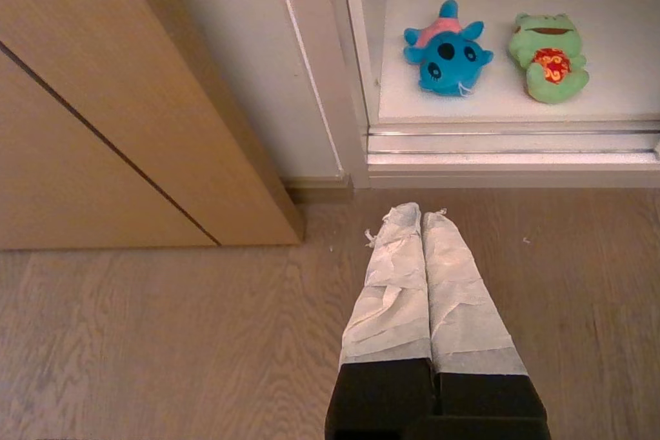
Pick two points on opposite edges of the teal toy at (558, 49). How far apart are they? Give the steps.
Actual size ≈ 12.0 cm
Edges: (521, 67), (581, 39)
Size in the image = √((581 - 521)² + (67 - 39)²) = 66 px
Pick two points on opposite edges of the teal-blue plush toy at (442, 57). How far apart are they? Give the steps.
Actual size ≈ 15.6 cm
Edges: (419, 74), (483, 29)
Size in the image = √((483 - 419)² + (74 - 29)²) = 78 px
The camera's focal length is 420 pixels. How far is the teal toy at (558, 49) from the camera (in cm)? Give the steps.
Distance = focal length · actual size / size in the image = 420 · 12.0 / 66 = 76.4 cm
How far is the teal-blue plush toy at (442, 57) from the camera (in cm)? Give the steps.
Distance = focal length · actual size / size in the image = 420 · 15.6 / 78 = 84.0 cm
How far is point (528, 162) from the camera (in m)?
0.781
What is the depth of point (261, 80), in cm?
57.7
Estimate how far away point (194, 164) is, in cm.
55.2
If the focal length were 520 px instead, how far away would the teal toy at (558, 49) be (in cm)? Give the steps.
Distance = focal length · actual size / size in the image = 520 · 12.0 / 66 = 94.5 cm
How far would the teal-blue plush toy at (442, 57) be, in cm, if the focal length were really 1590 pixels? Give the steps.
Distance = focal length · actual size / size in the image = 1590 · 15.6 / 78 = 318.0 cm
